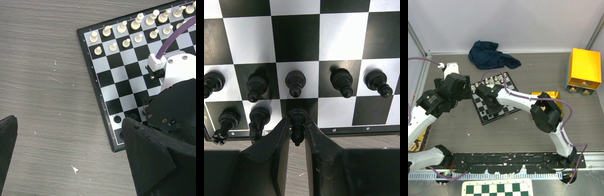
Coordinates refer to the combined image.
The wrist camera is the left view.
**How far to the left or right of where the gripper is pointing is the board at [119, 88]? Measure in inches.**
4.2 in right

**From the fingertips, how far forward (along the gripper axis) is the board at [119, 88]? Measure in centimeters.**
18.2 cm

